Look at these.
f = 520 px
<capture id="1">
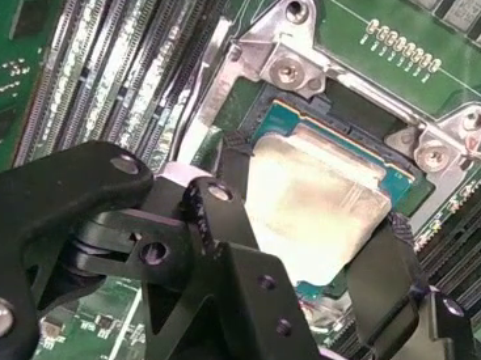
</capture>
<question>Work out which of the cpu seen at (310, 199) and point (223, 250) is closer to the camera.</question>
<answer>Point (223, 250).</answer>
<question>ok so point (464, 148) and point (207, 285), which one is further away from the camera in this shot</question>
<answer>Point (464, 148).</answer>
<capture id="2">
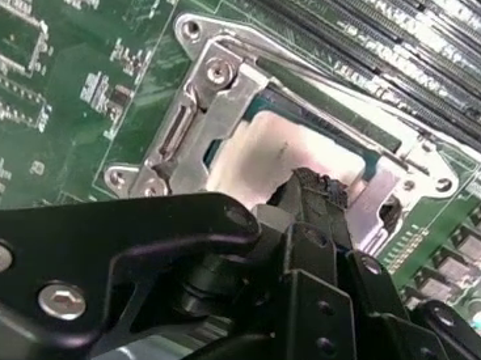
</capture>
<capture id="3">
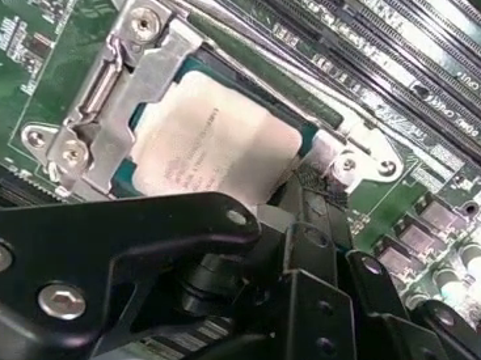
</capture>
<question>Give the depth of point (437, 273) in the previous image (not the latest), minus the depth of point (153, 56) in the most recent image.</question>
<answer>3.5 cm.</answer>
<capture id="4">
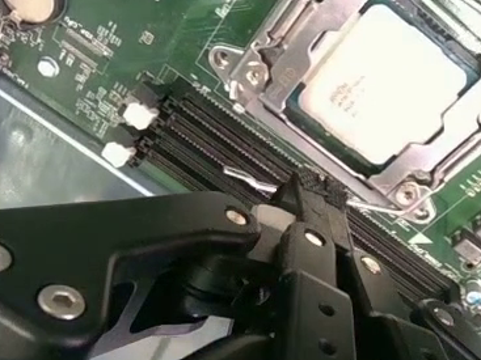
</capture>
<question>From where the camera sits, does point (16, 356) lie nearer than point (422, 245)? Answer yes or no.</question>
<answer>Yes.</answer>
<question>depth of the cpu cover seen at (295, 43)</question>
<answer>17.0 cm.</answer>
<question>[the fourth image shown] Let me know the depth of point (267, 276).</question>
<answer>11.1 cm.</answer>
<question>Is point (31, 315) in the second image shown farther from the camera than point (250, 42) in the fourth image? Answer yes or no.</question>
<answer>No.</answer>
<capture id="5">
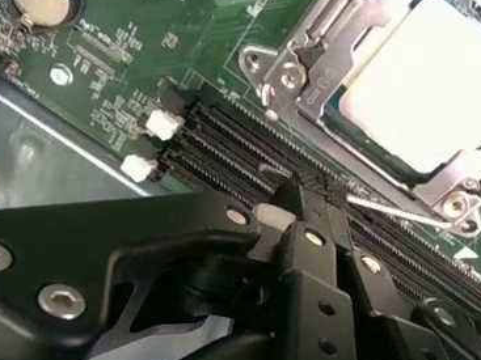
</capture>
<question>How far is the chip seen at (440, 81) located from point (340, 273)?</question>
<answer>6.7 cm.</answer>
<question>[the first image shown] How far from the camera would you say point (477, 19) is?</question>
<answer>12.4 cm.</answer>
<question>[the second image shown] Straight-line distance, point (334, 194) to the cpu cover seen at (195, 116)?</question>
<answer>4.9 cm.</answer>
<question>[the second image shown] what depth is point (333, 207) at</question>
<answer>15.4 cm.</answer>
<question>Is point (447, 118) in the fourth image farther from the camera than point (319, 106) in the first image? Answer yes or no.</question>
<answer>Yes.</answer>
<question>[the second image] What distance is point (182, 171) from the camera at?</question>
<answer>17.0 cm.</answer>
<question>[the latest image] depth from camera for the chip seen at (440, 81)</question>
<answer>15.0 cm.</answer>
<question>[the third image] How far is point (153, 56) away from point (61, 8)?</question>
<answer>2.9 cm.</answer>
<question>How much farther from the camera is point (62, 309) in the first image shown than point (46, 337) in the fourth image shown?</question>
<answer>12.2 cm.</answer>
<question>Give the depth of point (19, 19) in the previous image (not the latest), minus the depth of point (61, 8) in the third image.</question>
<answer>4.4 cm.</answer>
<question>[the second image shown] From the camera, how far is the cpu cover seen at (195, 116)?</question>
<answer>16.3 cm.</answer>
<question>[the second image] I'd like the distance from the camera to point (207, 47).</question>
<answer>15.4 cm.</answer>
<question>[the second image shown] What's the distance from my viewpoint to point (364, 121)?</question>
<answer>16.1 cm.</answer>
